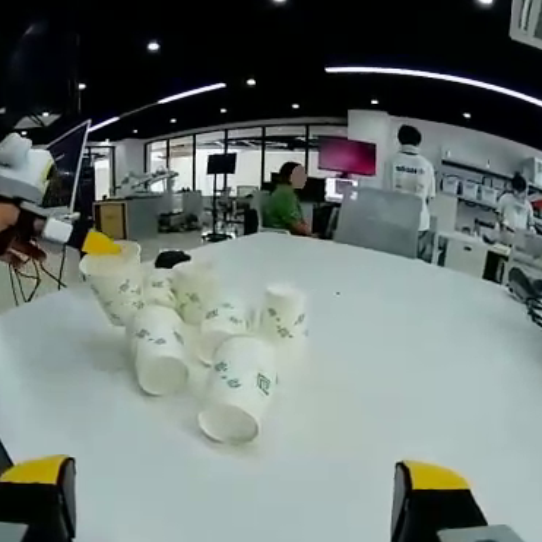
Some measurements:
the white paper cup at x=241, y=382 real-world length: 10.0 centimeters
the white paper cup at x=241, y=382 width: 5.7 centimeters
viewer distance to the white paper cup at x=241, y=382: 25.0 centimeters
